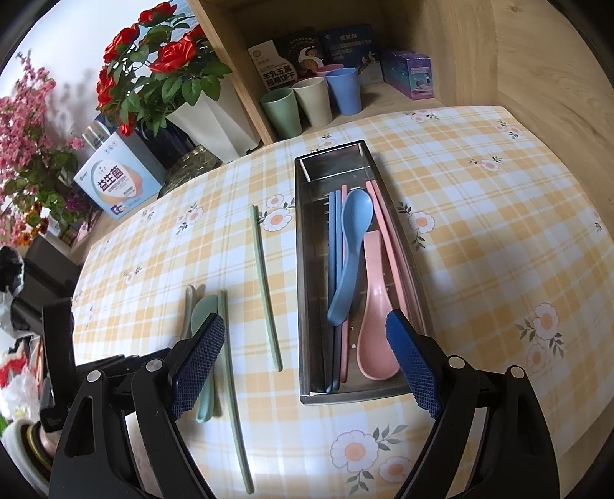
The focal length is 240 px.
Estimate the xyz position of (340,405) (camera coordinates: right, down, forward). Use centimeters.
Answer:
(3.0, 12.1, 16.4)

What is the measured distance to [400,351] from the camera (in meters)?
0.093

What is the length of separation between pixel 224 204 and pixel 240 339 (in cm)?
22.7

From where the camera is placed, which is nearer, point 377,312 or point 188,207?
point 377,312

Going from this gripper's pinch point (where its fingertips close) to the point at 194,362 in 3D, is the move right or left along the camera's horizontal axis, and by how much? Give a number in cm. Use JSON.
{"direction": "left", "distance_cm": 4.3}

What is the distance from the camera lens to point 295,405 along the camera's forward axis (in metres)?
0.175

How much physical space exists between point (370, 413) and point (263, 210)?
0.275 metres

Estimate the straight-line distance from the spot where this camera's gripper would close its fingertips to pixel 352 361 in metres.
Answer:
0.083

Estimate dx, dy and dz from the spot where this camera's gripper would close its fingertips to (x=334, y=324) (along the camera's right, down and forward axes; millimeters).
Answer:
(25, 21, 63)

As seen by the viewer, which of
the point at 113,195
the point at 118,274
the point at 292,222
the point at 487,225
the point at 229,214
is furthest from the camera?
the point at 113,195

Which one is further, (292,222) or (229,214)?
(229,214)

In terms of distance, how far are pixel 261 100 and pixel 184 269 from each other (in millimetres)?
350

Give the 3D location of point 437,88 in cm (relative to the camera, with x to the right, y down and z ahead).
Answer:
(31.2, -38.8, 38.4)

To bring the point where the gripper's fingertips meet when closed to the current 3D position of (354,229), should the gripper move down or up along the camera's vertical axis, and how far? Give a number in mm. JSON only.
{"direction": "up", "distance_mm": 63}

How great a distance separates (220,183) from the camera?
1.349 ft

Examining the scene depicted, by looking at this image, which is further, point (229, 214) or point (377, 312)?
point (229, 214)

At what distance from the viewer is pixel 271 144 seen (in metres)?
0.430

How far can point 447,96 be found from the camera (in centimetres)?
36.5

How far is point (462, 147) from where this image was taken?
10.81 inches

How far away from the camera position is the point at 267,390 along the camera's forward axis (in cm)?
18.9

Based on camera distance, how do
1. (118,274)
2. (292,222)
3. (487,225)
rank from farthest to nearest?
(118,274) → (292,222) → (487,225)

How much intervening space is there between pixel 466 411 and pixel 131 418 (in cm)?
36.6

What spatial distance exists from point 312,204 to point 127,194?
0.621 m

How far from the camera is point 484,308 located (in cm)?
16.3

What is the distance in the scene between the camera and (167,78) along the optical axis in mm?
259

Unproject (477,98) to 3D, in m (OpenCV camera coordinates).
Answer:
(0.374, -0.338, 0.318)

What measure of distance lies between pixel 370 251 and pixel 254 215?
0.562 ft
